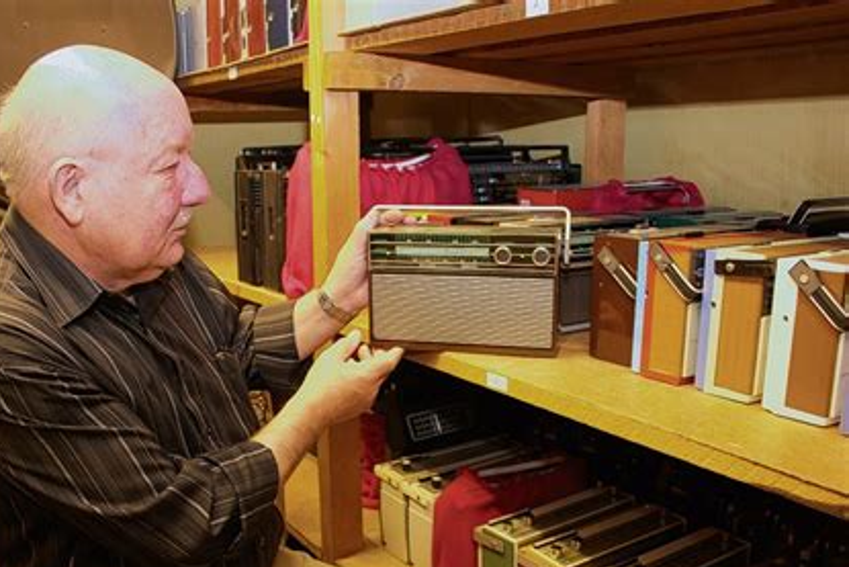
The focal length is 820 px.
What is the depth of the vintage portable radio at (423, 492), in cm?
166.2
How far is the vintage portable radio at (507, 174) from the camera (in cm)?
185.8
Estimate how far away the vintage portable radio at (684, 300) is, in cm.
105.6
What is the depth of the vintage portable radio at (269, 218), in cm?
191.7
